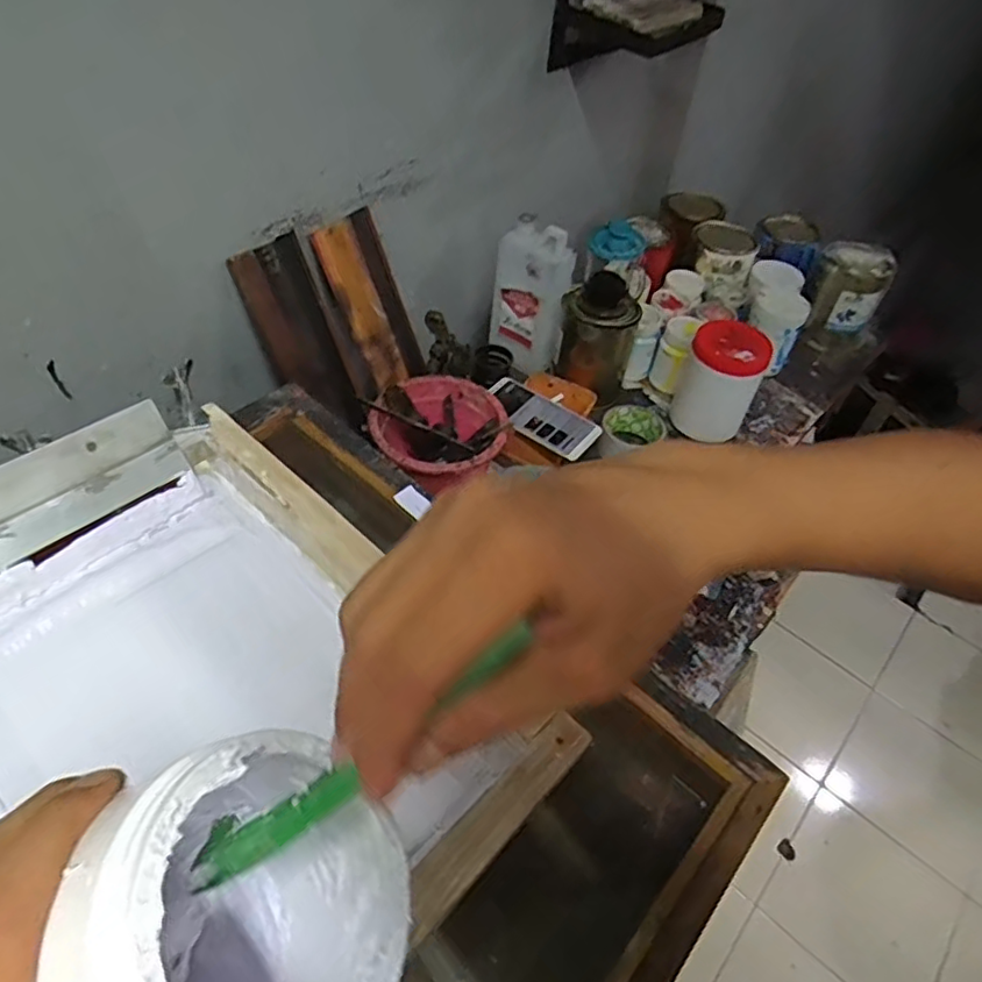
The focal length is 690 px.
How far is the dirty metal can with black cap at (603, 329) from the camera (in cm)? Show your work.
Edges: (614, 272), (581, 386)
Actual size ≈ 16.9 cm
Size in pixels = √((614 − 581)² + (386 − 272)²) = 119 px
Distance = focal length × actual size ÷ size in pixels = 690 × 16.9 ÷ 119 = 98.0 cm
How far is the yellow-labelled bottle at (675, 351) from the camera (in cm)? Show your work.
Edges: (689, 316), (657, 392)
Actual size ≈ 12.4 cm
Size in pixels = √((689 − 657)² + (392 − 316)²) = 82 px
Distance = focal length × actual size ÷ size in pixels = 690 × 12.4 ÷ 82 = 104.3 cm
